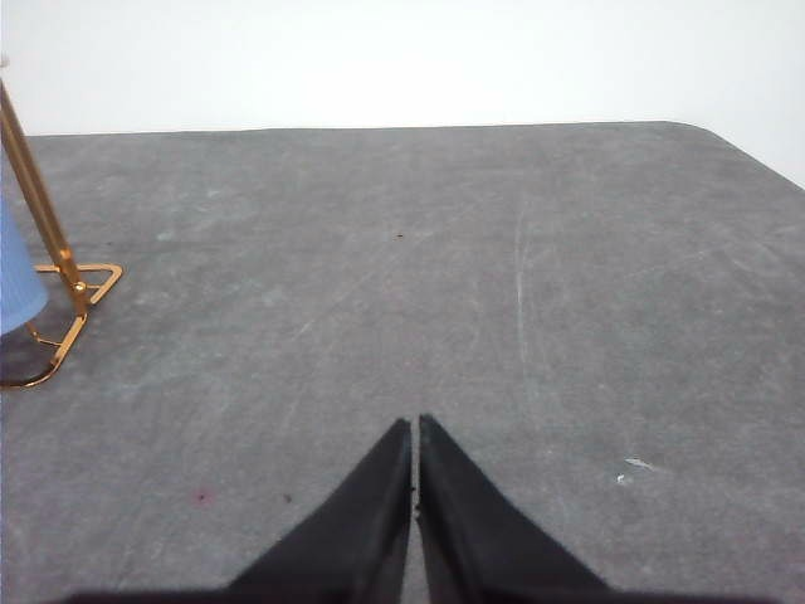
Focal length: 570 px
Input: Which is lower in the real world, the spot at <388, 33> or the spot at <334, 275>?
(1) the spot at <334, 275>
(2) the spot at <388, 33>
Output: 1
